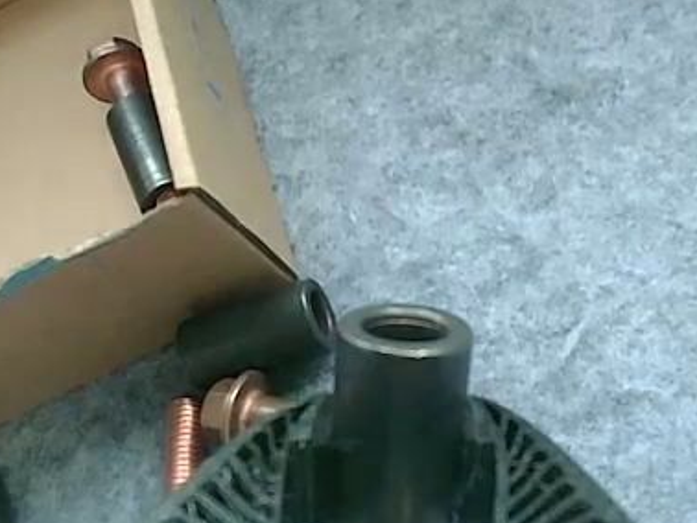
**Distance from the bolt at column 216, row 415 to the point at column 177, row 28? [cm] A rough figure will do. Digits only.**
9

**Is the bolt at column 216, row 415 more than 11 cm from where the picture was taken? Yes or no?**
yes

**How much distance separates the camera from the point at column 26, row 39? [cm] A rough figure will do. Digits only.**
29

